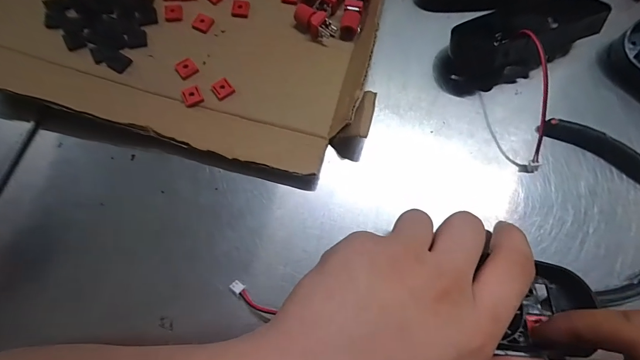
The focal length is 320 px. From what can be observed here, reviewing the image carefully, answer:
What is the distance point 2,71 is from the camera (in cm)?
22.5

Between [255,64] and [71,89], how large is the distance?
12.7 cm

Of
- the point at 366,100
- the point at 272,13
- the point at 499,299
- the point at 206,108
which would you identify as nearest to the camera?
the point at 499,299

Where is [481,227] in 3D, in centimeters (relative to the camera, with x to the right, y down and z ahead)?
(8.6, 2.5, 17.3)

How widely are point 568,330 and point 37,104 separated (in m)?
0.335

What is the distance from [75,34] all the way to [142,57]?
0.055 metres

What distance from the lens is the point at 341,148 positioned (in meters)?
0.228

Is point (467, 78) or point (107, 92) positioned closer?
point (107, 92)

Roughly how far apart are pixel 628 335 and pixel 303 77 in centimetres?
22.8

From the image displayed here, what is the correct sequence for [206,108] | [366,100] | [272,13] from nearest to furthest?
1. [366,100]
2. [206,108]
3. [272,13]

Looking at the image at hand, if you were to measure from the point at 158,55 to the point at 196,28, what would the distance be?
1.41 inches

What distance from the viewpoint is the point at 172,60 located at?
0.244 m

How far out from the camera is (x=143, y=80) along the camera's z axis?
0.783ft

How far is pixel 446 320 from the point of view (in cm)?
13.4

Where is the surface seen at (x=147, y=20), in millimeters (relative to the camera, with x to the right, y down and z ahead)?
(-134, -125, 254)

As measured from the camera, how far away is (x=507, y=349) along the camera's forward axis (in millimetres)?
159

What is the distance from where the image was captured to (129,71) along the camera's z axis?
241 millimetres

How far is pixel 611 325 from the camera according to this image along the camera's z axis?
134mm

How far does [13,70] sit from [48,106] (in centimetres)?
4.1

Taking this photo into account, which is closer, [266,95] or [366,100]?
[366,100]

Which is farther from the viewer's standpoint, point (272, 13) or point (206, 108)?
point (272, 13)

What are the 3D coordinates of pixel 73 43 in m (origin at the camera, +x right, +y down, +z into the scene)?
(-0.185, -0.102, 0.243)

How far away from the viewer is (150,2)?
25.8 centimetres
